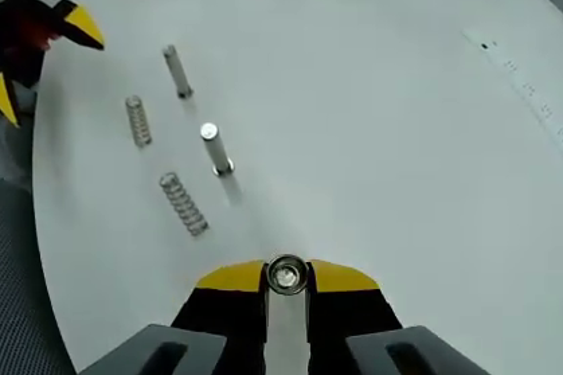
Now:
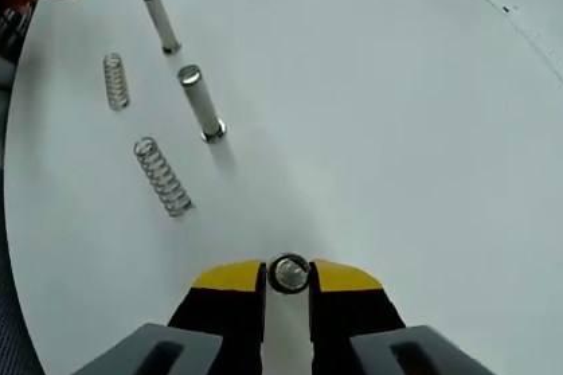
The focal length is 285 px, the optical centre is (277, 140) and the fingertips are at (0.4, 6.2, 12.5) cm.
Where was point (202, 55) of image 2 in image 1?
[212, 95]
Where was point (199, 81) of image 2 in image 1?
[216, 137]
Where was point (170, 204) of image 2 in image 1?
[191, 226]
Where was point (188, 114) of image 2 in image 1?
[203, 152]
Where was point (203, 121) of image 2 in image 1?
[215, 160]
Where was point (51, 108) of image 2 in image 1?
[76, 138]
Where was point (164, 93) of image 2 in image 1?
[181, 132]
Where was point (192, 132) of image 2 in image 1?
[206, 166]
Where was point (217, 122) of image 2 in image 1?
[227, 162]
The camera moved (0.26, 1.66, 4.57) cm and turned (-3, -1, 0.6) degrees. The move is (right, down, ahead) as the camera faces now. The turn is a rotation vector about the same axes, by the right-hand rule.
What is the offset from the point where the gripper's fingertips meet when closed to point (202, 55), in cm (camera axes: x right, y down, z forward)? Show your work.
Match in image 1: (212, 95)
Lens distortion: too large to triangulate
Depth by eye ≈ 21.4 cm
Right of the camera ≈ -6.0 cm
Down from the camera ≈ -6.7 cm
From the fingertips = (right, down, depth) - fingertips = (-6.0, -6.7, 21.4) - (0.4, 6.2, 12.5) = (-6.4, -12.9, 8.9) cm
If I closed now, would that point be between the fingertips? no
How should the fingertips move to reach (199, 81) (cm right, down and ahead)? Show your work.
Match in image 1: (216, 137)
Lens distortion: small
Corrected for the turn = (216, 137) rotated by (3, 1, -0.6) degrees = (221, 123)
Disparity in y = 123 - 81 = 42 px
Pixels from centre = 123 - 140 = -17 px
Depth = (focal length · move down - pixels from centre · move ahead) / disparity = (285 · 1.66 - (-17) · 4.57) / 42 = (473.1 - (-77.69)) / 42 = 550.79 / 42 = 13.1 cm
Right of the camera = (x - centre x) · depth / focal length = (199 - 277) · 13.1 / 285 = -3.6 cm
Down from the camera = (y - centre y) · depth / focal length = (81 - 140) · 13.1 / 285 = -2.7 cm
From the fingertips = (right, down, depth) - fingertips = (-3.6, -2.7, 13.1) - (0.4, 6.2, 12.5) = (-4.0, -8.9, 0.6) cm
If I closed now, would that point be between the fingertips? no
